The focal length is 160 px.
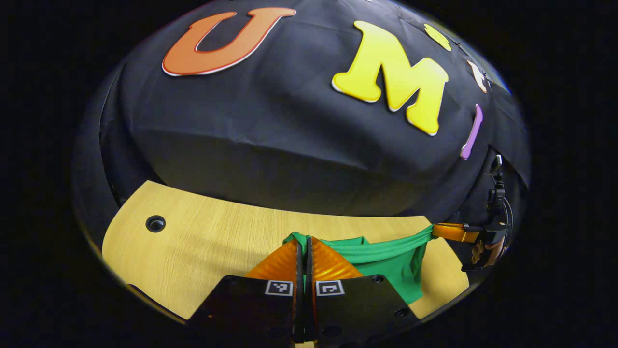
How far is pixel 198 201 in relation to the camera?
303 mm

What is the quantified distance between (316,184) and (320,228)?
127 mm

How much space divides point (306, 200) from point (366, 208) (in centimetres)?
19.3

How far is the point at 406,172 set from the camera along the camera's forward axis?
0.371 m

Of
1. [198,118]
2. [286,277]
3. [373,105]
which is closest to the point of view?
[286,277]

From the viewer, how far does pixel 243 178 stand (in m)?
0.318

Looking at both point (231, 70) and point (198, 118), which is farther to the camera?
point (198, 118)

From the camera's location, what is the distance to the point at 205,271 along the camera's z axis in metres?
0.168

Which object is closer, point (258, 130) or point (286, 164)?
point (258, 130)

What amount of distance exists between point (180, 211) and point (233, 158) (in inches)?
7.59

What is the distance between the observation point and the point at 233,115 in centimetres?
24.8

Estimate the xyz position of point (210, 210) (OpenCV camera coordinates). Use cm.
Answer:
(-22.3, 8.7, 29.9)

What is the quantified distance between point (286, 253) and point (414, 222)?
59.1cm

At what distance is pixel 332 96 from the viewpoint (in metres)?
0.260

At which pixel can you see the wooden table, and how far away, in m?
[207, 241], 0.226 m

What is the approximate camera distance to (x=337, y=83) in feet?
0.814

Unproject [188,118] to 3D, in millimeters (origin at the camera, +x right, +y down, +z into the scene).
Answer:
(-244, -135, 223)

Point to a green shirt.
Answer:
(386, 263)

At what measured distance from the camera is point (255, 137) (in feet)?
0.908
